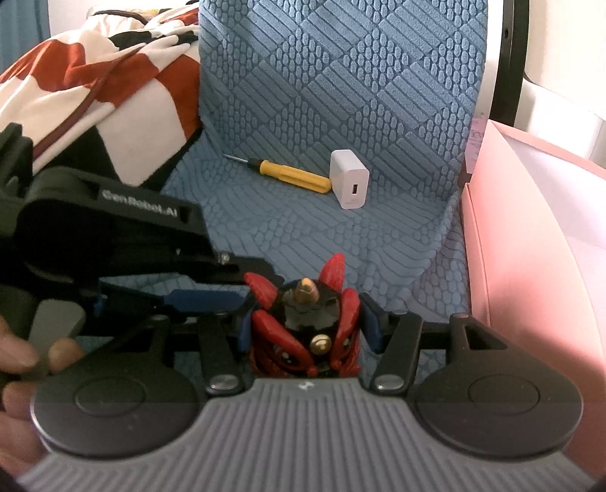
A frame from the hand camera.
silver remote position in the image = Not found.
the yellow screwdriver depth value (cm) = 34
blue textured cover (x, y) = (341, 94)
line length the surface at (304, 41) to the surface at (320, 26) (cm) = 3
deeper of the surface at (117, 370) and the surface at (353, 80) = surface at (353, 80)
